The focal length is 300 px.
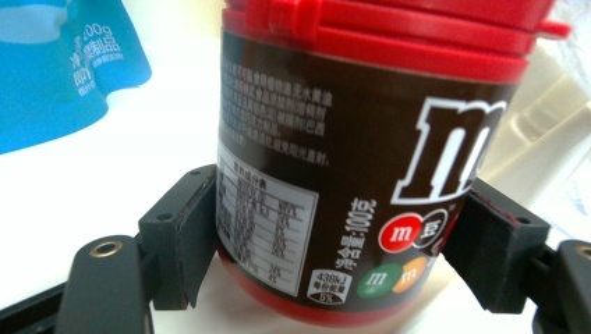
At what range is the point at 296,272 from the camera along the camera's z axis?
6.9cm

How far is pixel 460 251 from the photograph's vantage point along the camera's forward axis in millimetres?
86

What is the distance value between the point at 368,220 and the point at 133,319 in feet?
0.15

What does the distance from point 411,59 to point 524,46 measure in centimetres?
2.3

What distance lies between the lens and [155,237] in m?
0.07

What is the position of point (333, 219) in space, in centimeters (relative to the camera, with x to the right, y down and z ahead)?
(0.8, 1.1, 6.2)

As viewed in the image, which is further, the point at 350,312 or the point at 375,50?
the point at 350,312

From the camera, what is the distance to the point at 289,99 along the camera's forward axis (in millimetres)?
55

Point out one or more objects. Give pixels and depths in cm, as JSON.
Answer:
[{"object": "candy jar", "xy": [363, 160], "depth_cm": 5.6}]

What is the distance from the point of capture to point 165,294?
7.2 centimetres

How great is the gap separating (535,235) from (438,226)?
23 mm

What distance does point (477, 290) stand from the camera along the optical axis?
81 millimetres

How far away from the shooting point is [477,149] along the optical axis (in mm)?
63

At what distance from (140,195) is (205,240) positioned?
0.387ft

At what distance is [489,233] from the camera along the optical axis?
0.08 meters

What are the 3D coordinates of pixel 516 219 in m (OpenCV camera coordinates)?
(0.053, 0.012, 0.072)
